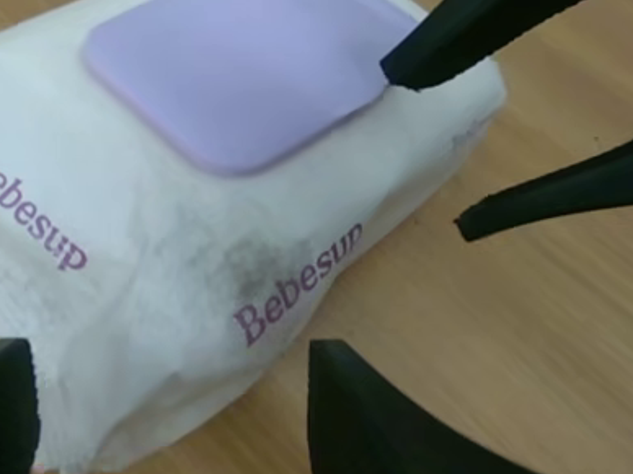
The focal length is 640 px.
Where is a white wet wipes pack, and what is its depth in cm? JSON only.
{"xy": [131, 222], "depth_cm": 15.5}
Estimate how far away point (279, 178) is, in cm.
17.0
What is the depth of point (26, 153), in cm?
16.5
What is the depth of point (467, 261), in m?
0.265
